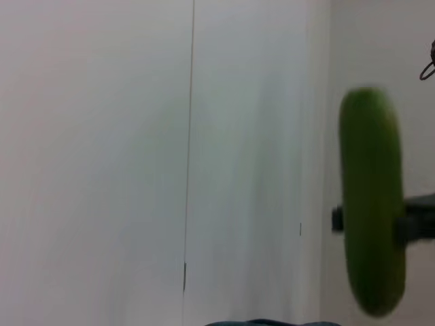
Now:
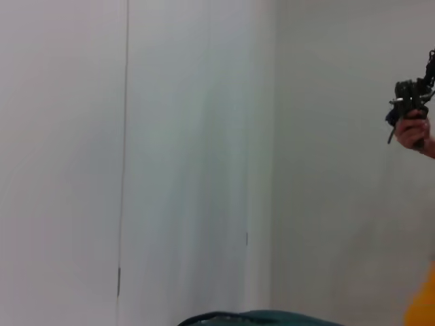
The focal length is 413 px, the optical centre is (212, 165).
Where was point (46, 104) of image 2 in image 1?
[121, 105]
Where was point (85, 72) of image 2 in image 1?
[155, 70]
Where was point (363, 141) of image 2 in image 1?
[425, 129]
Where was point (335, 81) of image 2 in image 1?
[395, 65]
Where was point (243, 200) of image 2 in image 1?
[297, 190]
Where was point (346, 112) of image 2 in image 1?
[406, 98]
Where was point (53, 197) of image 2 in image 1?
[127, 198]
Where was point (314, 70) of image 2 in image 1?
[372, 53]
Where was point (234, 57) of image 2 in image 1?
[291, 43]
